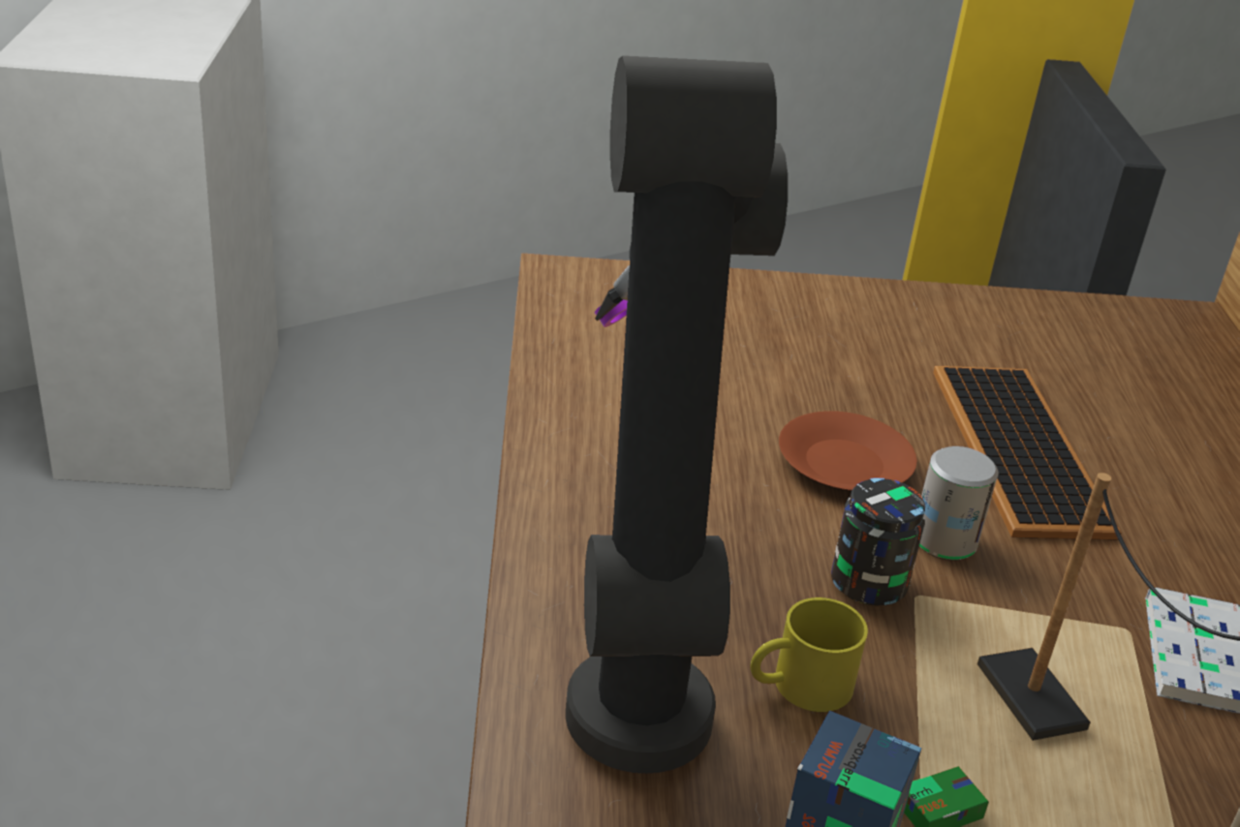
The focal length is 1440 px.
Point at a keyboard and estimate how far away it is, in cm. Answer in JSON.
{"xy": [1022, 451], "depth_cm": 178.6}
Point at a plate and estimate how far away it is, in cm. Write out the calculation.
Position in the image: (846, 448)
Opposite edges: (779, 437), (915, 464)
Size in the image = √((915 − 779)² + (464 − 437)²) = 139 px
True size ≈ 16.8 cm
Distance = focal length × true size / size in the image = 1440 × 16.8 / 139 = 174.0 cm
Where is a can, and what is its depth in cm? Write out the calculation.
Position in the image: (956, 502)
Opposite edges: (941, 557), (968, 448)
Size in the image = √((968 − 941)² + (557 − 448)²) = 112 px
True size ≈ 12.5 cm
Distance = focal length × true size / size in the image = 1440 × 12.5 / 112 = 160.7 cm
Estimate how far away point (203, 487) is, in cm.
310.9
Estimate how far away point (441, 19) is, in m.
3.500
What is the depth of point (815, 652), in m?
1.362
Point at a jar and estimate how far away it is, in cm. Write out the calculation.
Position in the image: (879, 541)
Opposite edges: (865, 604), (892, 480)
Size in the image = √((892 − 865)² + (604 − 480)²) = 127 px
True size ≈ 13.5 cm
Distance = focal length × true size / size in the image = 1440 × 13.5 / 127 = 153.1 cm
